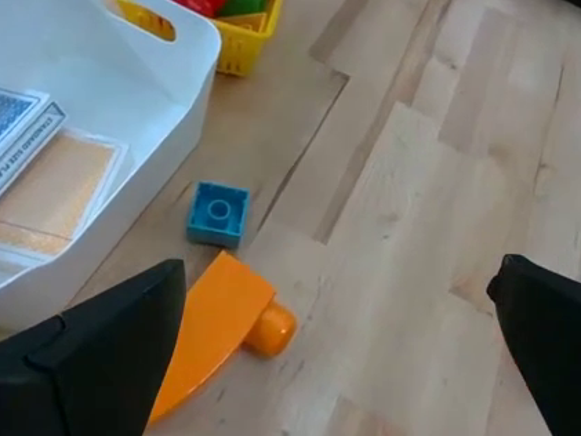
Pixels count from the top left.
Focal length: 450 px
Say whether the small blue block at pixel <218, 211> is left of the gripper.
Yes

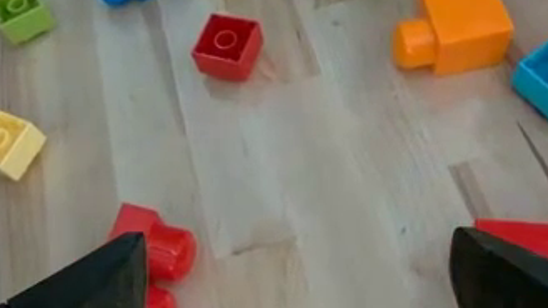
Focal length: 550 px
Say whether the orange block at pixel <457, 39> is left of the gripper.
No

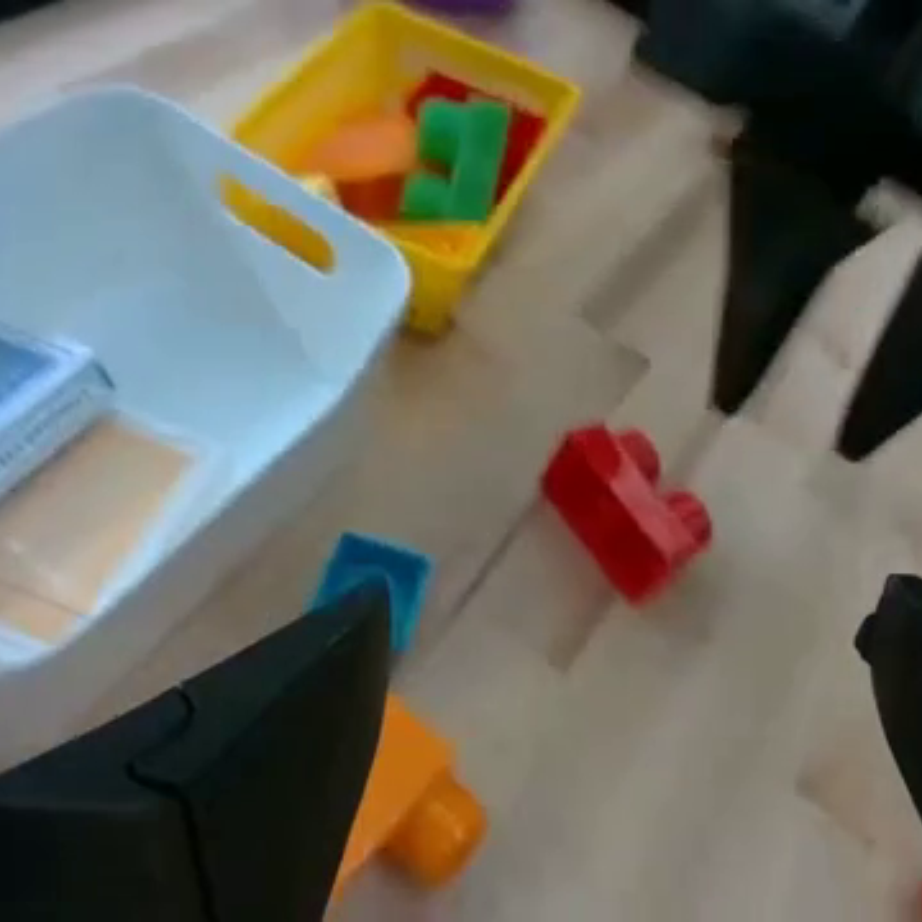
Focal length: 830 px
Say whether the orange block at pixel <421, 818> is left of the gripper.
Yes

